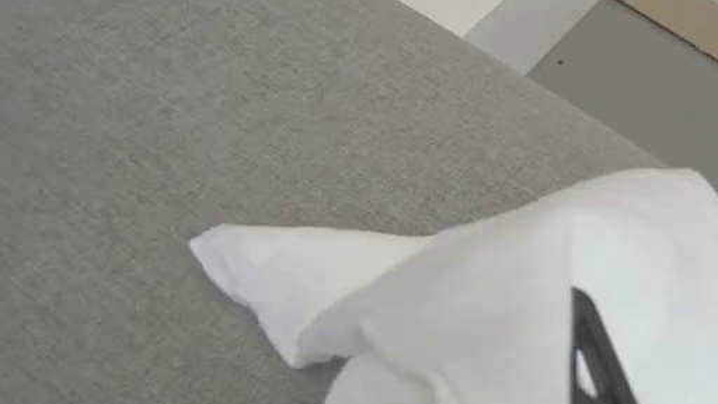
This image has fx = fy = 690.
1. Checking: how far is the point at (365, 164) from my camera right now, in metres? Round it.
0.24 m
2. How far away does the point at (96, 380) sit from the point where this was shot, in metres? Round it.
0.20 m
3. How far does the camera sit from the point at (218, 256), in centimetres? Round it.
21 cm
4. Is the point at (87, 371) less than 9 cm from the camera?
Nope
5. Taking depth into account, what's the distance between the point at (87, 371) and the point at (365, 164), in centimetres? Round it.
10 cm
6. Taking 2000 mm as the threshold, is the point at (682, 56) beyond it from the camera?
Nope
